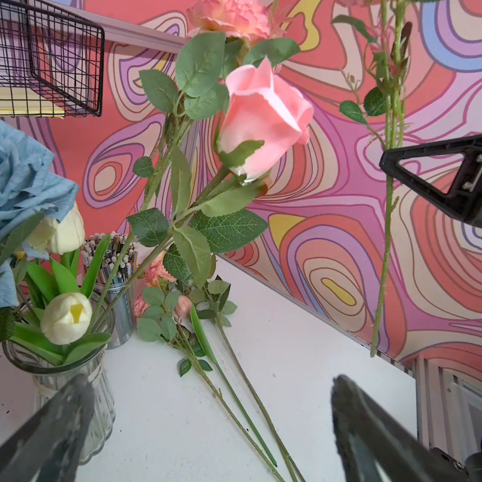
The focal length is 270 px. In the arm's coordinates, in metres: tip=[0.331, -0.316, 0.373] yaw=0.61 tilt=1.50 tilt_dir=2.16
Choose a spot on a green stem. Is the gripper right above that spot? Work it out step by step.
Green stem: pixel (293, 467)
Where the gripper would land: below the image
Offset right in the image ≈ 0.203 m
Offset up in the image ≈ 0.119 m
Image right, in the arm's axes = (cos(yaw), sin(yaw)) = (cos(0.61), sin(0.61)) = (0.820, 0.573)
Image up, in the arm's axes = (-sin(yaw), cos(yaw)) = (-0.573, 0.820)
Move = offset right · image right + offset up · image up = 0.203 · (0.820, 0.573) + 0.119 · (-0.573, 0.820) = (0.098, 0.214) m
Target = tip + move = (0.331, -0.316) + (0.098, 0.214) = (0.429, -0.102) m
Distance to move = √(0.098² + 0.214²) = 0.235 m
Lined up (within 0.02 m)? 0.235 ≥ 0.02, so no
